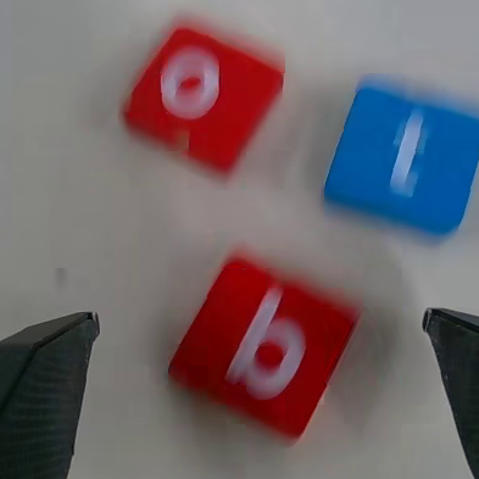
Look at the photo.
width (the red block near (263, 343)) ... 0.033 metres
